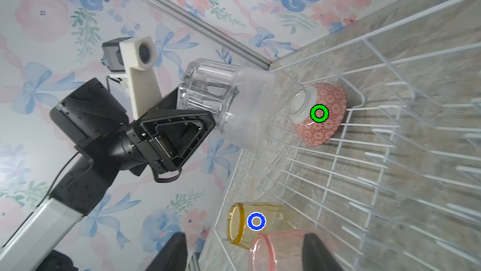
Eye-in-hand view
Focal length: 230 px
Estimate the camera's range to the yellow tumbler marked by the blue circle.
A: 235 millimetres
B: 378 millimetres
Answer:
B
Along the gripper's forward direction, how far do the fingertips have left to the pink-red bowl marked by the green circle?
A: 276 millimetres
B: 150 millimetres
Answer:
A
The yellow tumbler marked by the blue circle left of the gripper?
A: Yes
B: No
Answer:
B
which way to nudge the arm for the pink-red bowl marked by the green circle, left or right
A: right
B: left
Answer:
A
